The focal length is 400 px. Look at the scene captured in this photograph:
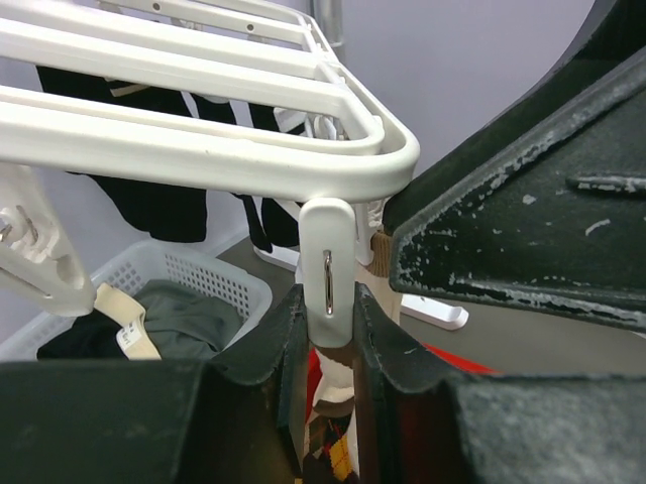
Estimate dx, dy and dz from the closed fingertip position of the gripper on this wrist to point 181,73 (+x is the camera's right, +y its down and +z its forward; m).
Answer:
(-0.061, -0.089, 0.012)

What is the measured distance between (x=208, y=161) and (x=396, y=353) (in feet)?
0.200

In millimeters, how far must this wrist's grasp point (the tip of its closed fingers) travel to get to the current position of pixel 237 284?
417

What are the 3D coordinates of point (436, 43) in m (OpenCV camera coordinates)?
(0.164, -0.301, 0.591)

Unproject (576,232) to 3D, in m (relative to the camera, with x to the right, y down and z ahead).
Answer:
(0.043, -0.002, 0.068)

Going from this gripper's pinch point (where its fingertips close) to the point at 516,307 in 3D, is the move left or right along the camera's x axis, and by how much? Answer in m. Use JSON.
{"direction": "right", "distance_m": 0.034}

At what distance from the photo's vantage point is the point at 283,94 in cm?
17.3

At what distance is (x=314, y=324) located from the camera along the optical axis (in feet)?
0.399

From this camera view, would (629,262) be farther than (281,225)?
No

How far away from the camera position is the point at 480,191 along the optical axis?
2.76 inches

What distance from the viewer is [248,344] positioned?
8.8cm

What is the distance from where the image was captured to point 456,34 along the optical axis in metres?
0.563

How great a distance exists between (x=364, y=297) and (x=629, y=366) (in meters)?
0.555

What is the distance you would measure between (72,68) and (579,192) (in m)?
0.185

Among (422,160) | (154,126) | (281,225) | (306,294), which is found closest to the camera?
(154,126)

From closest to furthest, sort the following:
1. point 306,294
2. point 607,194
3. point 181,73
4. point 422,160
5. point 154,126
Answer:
point 607,194
point 154,126
point 306,294
point 181,73
point 422,160

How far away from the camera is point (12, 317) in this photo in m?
0.551

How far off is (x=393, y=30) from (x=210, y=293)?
503mm

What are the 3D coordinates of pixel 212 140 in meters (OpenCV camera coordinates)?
(-0.028, -0.024, 0.094)

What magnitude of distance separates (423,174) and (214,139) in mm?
69

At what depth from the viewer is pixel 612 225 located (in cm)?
6.7

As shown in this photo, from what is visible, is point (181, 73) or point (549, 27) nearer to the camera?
point (181, 73)

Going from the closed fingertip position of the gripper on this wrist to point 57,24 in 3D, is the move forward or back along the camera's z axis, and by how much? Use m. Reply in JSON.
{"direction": "forward", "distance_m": 0.063}

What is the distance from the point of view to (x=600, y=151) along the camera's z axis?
0.213 ft

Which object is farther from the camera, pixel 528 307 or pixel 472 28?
pixel 472 28

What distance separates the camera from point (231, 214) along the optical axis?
756 mm

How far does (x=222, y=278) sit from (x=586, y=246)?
52.9cm
